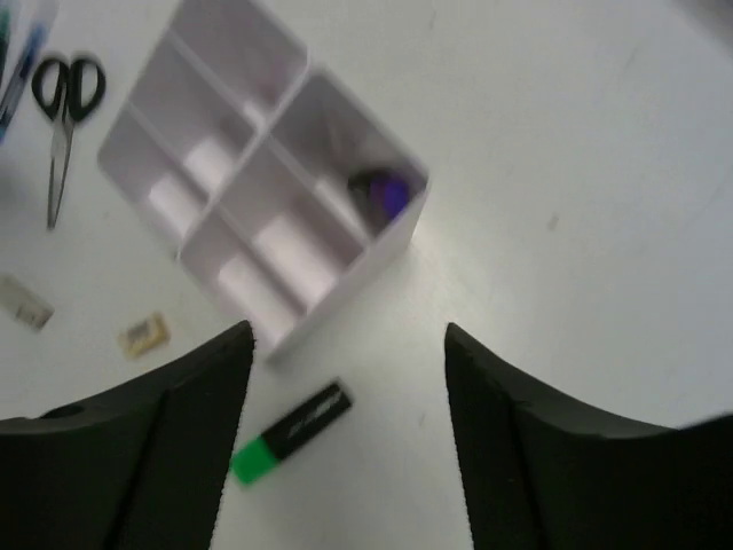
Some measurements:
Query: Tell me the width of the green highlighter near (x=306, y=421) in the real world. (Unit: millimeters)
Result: around 25 mm
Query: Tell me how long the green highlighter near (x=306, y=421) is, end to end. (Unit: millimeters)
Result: around 103 mm
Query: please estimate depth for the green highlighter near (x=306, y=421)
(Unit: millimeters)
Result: around 340 mm
